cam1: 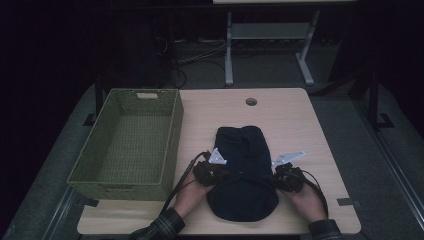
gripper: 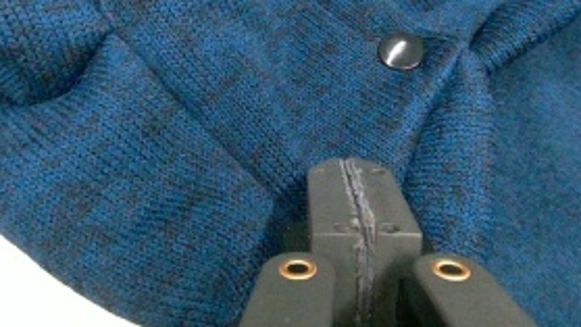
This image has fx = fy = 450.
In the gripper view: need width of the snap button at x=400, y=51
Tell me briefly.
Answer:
About 1.2 cm.
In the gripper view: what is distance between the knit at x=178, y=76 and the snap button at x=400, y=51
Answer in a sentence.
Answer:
I'd say 6.0 cm.
